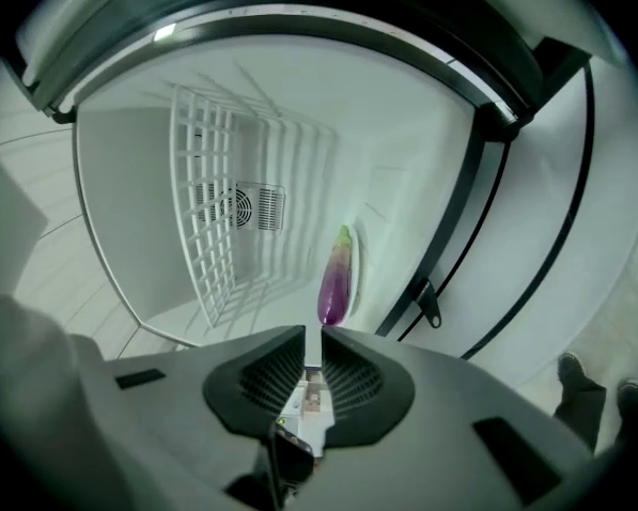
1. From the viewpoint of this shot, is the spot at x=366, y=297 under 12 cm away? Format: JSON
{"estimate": false}
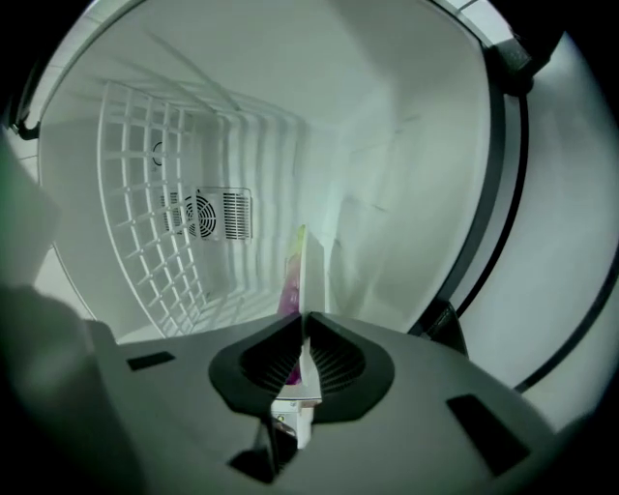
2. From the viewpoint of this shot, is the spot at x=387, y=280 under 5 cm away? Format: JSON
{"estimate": false}
